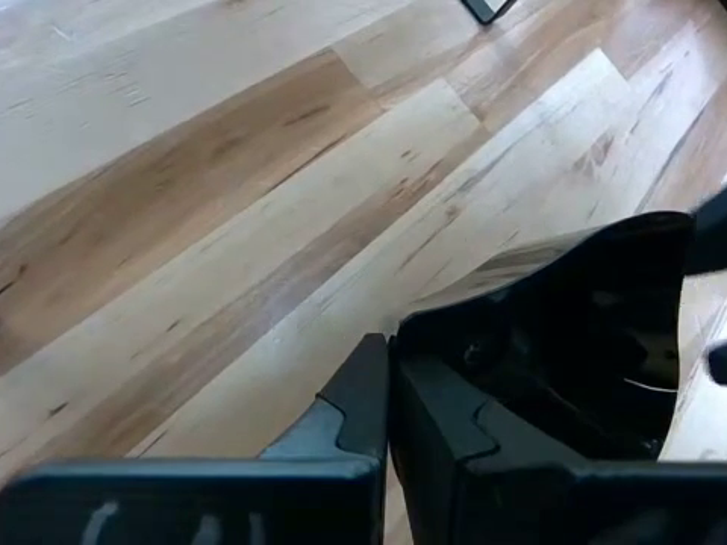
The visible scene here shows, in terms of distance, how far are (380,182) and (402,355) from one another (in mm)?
150

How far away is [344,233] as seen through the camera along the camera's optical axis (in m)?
0.215

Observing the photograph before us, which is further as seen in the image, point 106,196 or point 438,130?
point 438,130

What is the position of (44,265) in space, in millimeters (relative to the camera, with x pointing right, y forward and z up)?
(-108, 161, 2)

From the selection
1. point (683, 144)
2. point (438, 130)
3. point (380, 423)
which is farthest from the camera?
point (683, 144)

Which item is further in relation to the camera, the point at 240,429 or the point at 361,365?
the point at 240,429

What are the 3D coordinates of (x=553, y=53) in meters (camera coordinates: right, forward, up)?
(0.124, 0.323, 0.143)

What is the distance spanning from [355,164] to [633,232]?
0.133m

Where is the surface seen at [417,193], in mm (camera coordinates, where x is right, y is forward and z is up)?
(26, 239, 39)

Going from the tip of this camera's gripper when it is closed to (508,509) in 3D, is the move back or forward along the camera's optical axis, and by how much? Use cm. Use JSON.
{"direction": "back", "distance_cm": 6.1}

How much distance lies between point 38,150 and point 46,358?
2.95 inches

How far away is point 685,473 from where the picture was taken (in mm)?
36

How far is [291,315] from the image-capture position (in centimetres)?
19.4

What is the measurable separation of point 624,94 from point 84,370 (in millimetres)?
368

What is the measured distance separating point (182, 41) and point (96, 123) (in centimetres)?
5.6

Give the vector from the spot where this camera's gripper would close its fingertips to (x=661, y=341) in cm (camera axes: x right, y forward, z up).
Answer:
(7.4, 2.5, 0.1)

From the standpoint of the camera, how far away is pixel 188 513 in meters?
0.035

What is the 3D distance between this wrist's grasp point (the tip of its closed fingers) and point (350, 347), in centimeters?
9.2

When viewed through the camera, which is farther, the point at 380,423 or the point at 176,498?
the point at 380,423

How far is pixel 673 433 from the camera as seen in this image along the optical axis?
0.265 meters

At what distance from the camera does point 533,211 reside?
271mm

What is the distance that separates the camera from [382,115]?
24.5 cm

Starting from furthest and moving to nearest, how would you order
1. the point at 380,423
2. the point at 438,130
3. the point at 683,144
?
1. the point at 683,144
2. the point at 438,130
3. the point at 380,423

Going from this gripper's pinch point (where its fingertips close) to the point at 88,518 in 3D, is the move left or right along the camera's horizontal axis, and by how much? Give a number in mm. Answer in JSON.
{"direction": "left", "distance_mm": 27}

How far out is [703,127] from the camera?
379mm

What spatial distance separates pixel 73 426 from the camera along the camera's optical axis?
15.1cm
